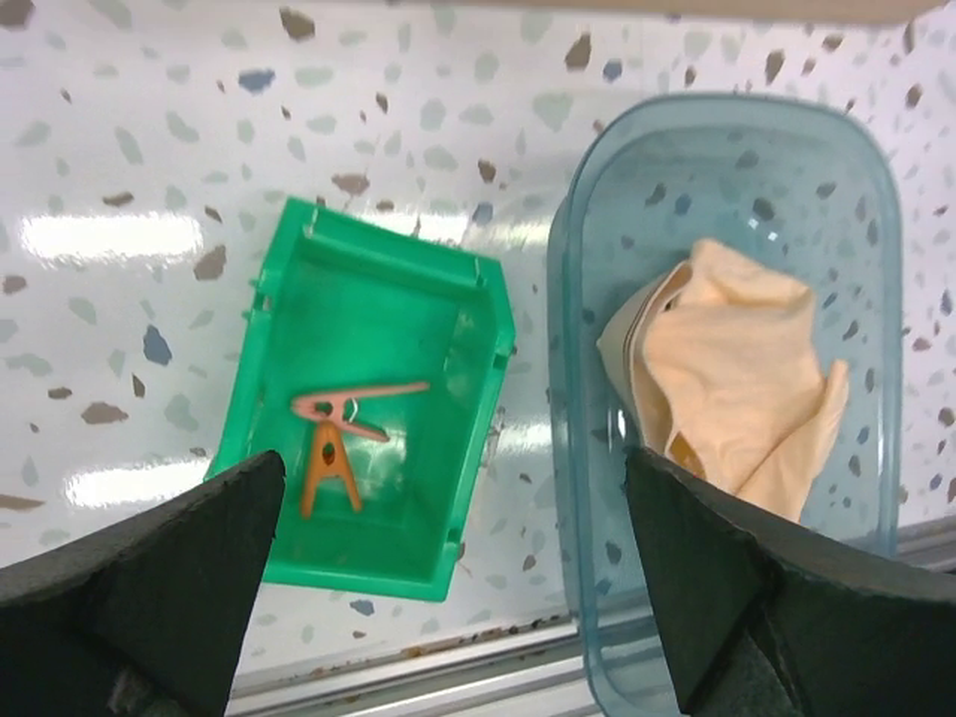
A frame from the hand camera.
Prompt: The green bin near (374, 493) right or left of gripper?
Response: left

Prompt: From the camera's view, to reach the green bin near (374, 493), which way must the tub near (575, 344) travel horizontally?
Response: left

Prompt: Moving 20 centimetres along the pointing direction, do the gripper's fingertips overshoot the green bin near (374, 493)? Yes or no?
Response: Yes

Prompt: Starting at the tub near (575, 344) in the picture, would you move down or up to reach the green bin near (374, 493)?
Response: down

